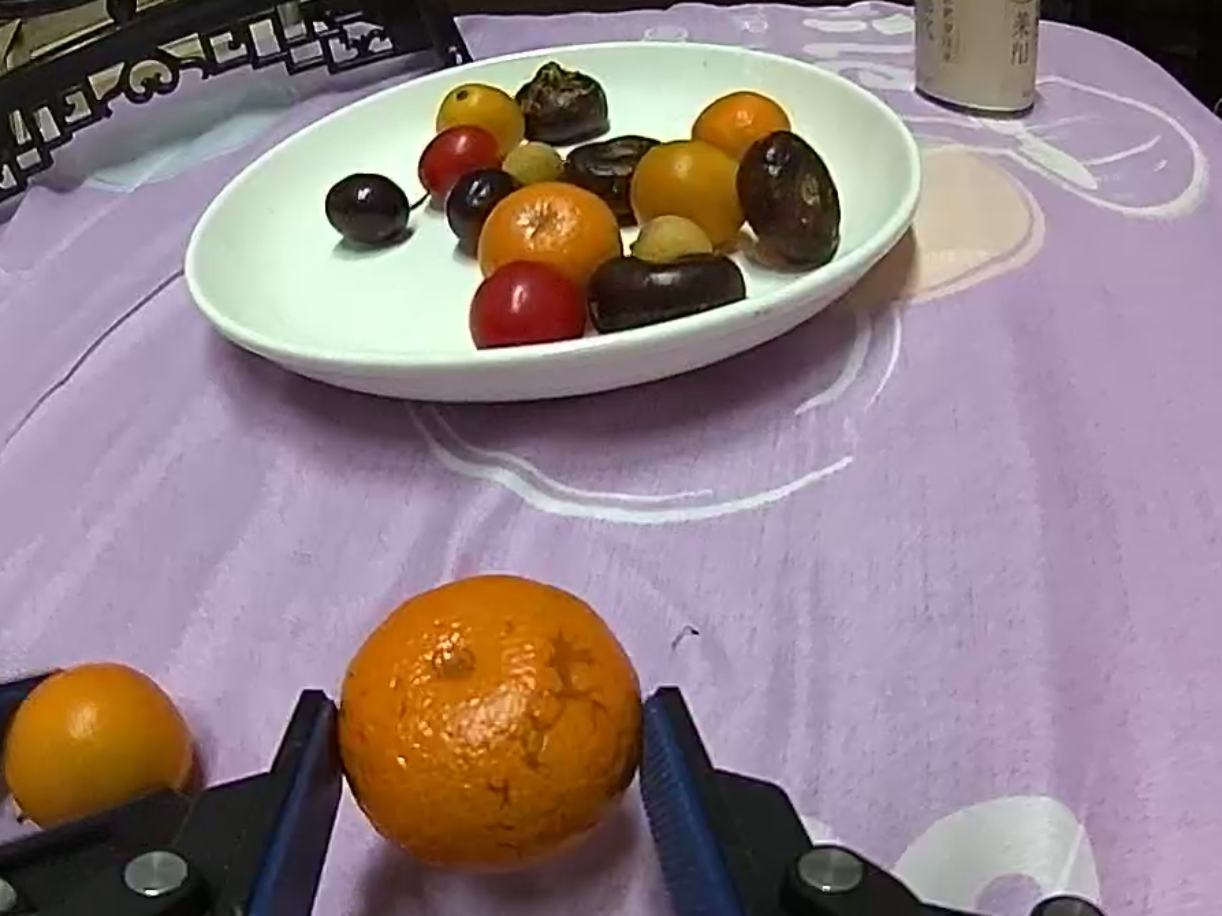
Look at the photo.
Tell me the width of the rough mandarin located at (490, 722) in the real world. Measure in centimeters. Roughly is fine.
approx. 4 centimeters
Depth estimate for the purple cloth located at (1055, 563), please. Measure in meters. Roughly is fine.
approx. 0.16 meters
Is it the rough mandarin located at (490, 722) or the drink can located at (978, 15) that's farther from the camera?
the drink can
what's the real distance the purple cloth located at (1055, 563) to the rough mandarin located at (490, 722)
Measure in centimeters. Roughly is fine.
approx. 13 centimeters
